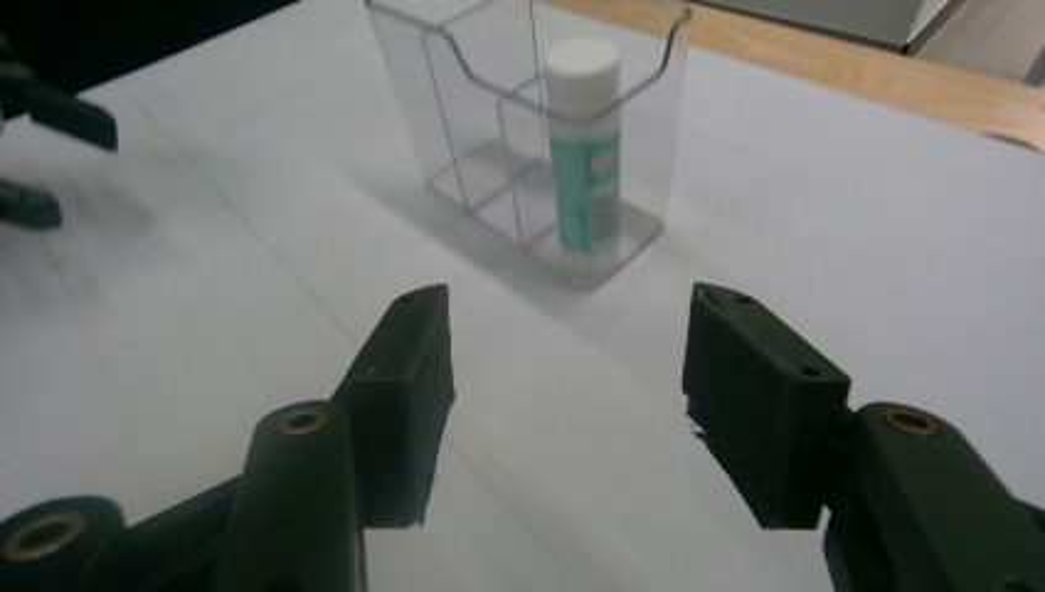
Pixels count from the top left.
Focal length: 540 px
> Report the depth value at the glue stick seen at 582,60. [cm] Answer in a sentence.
The glue stick seen at 582,60 is at a depth of 21 cm.
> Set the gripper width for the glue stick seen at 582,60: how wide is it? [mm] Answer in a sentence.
The span of the glue stick seen at 582,60 from edge to edge is 25 mm.
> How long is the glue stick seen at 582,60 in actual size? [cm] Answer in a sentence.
Measured end to end, the glue stick seen at 582,60 is approximately 9 cm.
